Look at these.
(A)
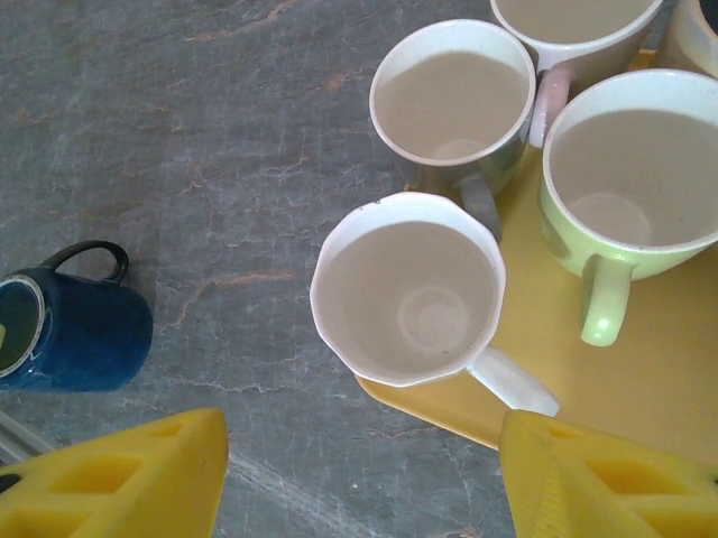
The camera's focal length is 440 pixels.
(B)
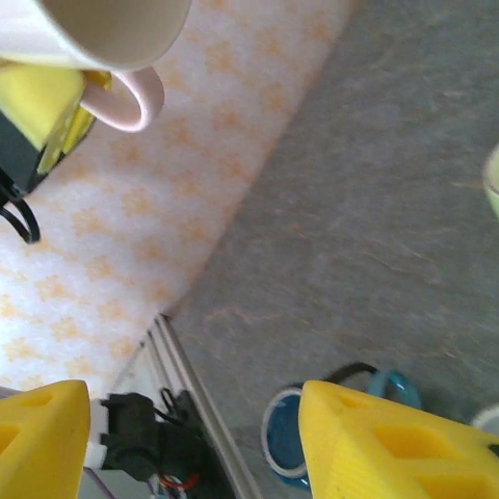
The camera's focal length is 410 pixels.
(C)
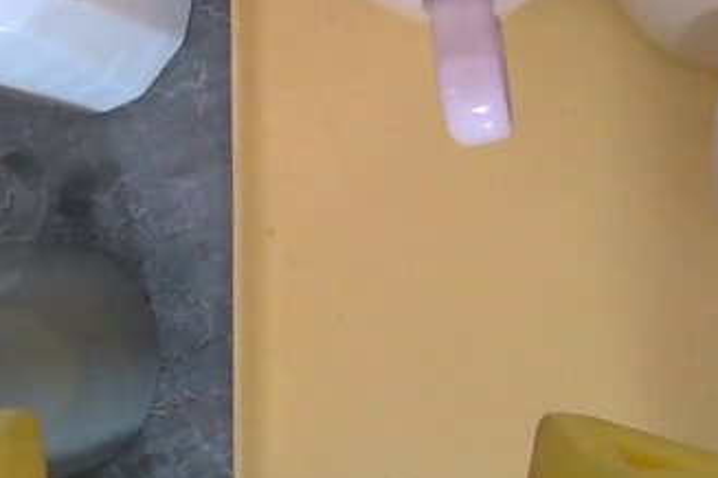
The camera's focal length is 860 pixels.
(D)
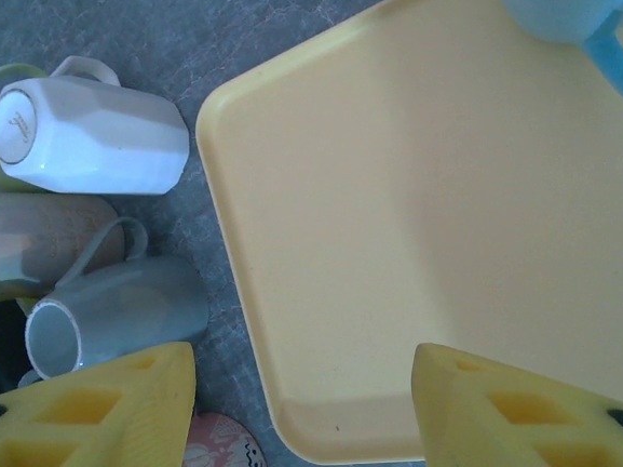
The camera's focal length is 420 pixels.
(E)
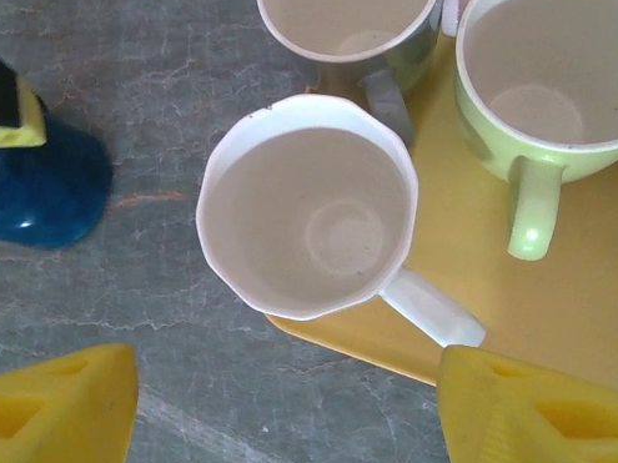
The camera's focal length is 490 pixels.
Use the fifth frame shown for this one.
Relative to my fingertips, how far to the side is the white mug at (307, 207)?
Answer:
0.011 m right.
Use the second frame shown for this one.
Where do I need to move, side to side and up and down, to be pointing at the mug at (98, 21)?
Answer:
0.034 m left and 0.081 m up.
